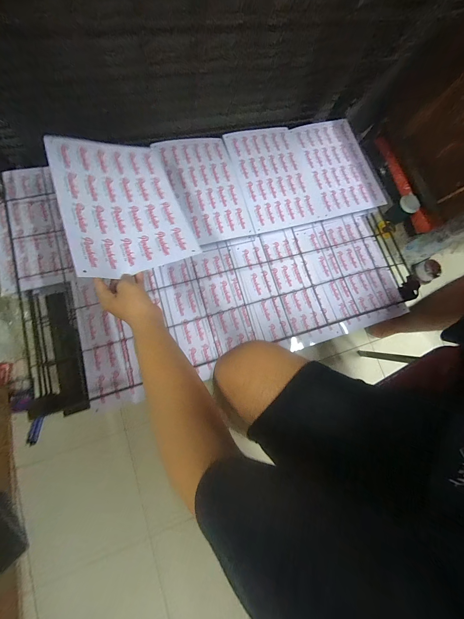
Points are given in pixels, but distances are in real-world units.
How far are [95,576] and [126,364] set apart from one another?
2.137 feet

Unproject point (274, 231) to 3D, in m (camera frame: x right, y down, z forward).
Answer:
(0.125, -0.227, 0.710)

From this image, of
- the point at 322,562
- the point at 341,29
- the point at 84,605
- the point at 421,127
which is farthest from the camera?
the point at 421,127

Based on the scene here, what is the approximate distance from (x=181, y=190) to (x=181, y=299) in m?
0.297

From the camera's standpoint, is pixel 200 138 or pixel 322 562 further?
pixel 200 138

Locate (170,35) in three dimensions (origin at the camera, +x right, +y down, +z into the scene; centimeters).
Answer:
(-12.0, -53.2, 47.0)

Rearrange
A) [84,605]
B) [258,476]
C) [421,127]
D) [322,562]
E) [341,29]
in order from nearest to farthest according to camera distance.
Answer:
[322,562], [258,476], [341,29], [84,605], [421,127]

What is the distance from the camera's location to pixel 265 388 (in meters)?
0.290

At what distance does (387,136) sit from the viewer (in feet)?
3.142

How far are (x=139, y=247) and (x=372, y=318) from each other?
2.076 ft

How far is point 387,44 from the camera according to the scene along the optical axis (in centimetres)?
56.0

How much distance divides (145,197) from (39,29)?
0.314 meters

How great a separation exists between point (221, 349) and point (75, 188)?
17.48 inches

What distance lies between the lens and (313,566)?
19.1cm

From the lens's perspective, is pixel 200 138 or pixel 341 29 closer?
pixel 341 29

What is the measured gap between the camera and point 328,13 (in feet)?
1.533

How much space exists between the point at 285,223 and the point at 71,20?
1.879 ft

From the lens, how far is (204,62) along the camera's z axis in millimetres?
533

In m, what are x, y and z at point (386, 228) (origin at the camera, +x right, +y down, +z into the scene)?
(0.668, -0.350, 1.044)

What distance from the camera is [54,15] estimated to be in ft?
1.357

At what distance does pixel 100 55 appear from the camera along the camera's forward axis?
1.560 ft

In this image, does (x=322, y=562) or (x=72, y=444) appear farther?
(x=72, y=444)

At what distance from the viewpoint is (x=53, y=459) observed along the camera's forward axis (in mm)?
699
